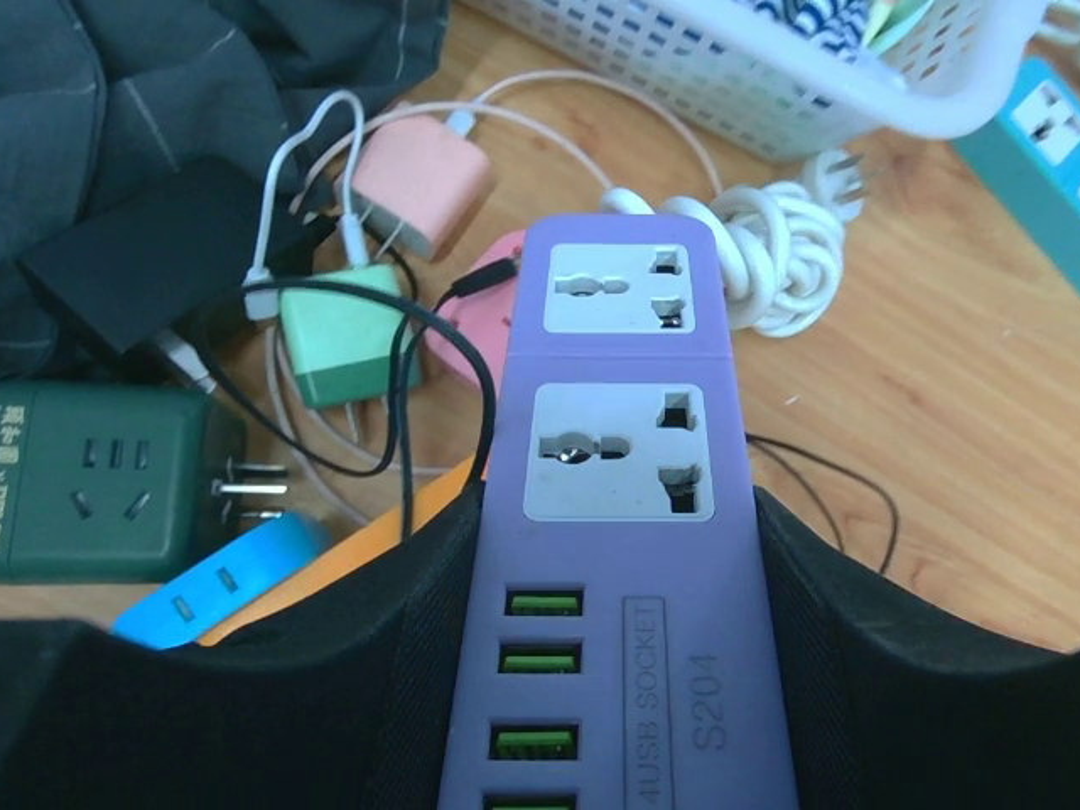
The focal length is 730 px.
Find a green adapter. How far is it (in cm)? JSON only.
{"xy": [102, 490], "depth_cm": 19.9}
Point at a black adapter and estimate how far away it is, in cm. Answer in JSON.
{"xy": [122, 277], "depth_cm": 21.7}
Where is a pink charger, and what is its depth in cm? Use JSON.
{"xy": [480, 313], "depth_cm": 26.8}
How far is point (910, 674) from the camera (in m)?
0.062
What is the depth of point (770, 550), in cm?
12.2
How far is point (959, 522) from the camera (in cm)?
33.3
